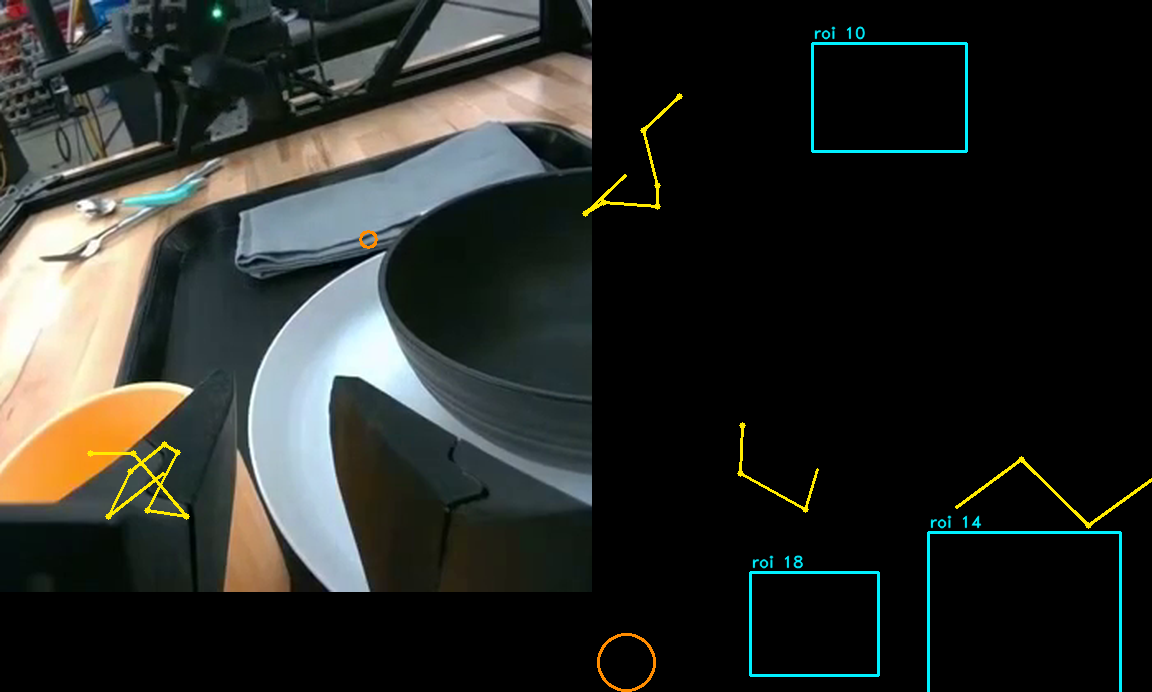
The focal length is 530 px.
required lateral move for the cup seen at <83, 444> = left
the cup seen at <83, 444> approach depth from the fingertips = 2.6 in
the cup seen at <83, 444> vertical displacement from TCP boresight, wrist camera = down by 2.3 in
